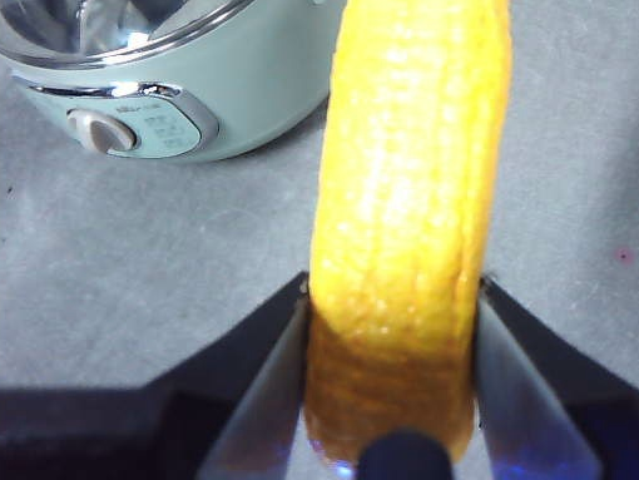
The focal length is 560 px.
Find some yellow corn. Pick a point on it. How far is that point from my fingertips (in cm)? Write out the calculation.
Where the fingertips would meet: at (396, 286), depth ≈ 13.4 cm
Yellow corn: at (421, 59), depth ≈ 10.5 cm
Ahead = object depth - fingertip depth = 10.5 - 13.4 = -2.9 cm
Right of the fingertips ≈ 0.5 cm
Down from the fingertips ≈ -4.8 cm
Distance = √(ahead² + right² + down²) = √((-2.9)² + 0.5² + (-4.8)²) = 5.6 cm
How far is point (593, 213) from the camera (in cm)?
36.5
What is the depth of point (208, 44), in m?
0.30
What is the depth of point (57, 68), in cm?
30.9
